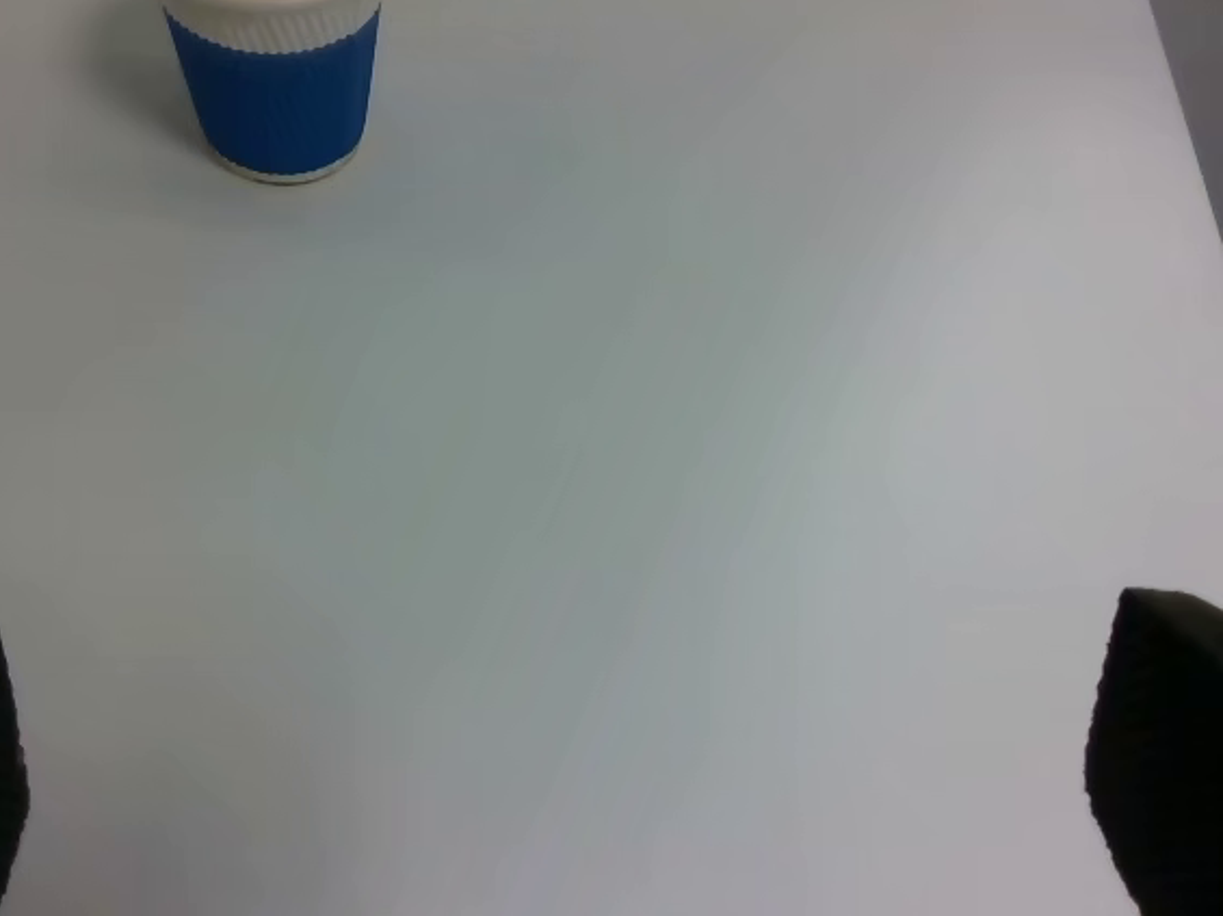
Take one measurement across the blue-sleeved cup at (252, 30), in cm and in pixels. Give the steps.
Actual size: about 5.2 cm
Opposite edges: (169, 30), (377, 30)
Size in the image = 377 - 169 = 208 px
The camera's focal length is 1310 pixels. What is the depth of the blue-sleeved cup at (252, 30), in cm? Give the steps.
Depth = focal length * actual size / size in the image = 1310 * 5.2 / 208 = 32.8 cm
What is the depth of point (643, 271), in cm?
37.1
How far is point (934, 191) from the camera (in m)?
0.406
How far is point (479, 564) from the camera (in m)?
0.309
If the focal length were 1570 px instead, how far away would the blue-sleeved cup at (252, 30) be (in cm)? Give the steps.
Depth = focal length * actual size / size in the image = 1570 * 5.2 / 208 = 39.2 cm
